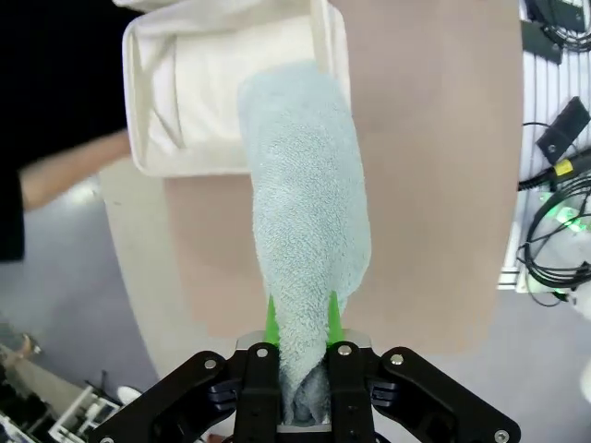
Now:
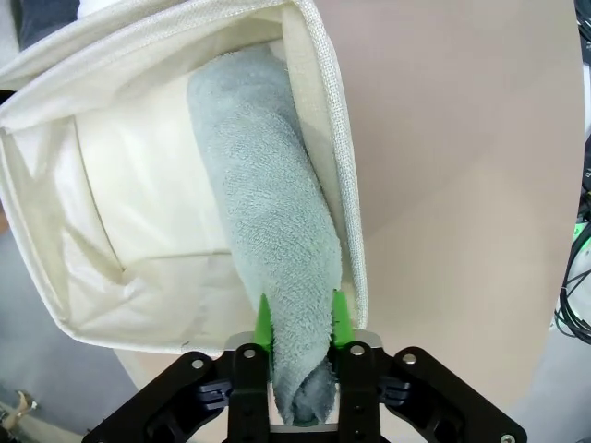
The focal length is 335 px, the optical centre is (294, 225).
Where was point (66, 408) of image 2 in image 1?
[68, 356]
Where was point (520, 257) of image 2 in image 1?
[473, 179]
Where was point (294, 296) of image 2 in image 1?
moved
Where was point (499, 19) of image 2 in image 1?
[456, 11]
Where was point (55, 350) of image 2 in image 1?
[71, 294]
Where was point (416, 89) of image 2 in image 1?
[395, 50]
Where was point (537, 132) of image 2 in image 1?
[483, 87]
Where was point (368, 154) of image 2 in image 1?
[361, 87]
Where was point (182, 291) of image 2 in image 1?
[229, 156]
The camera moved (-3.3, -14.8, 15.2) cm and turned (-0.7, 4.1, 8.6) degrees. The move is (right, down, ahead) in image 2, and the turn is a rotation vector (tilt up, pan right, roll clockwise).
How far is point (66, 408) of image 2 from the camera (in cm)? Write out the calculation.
Match in image 1: (68, 356)
Lens distortion: too large to triangulate
Estimated depth ≈ 229.8 cm
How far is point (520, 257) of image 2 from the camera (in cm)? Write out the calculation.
Match in image 1: (473, 179)
Lens distortion: too large to triangulate
Estimated depth ≈ 31.9 cm
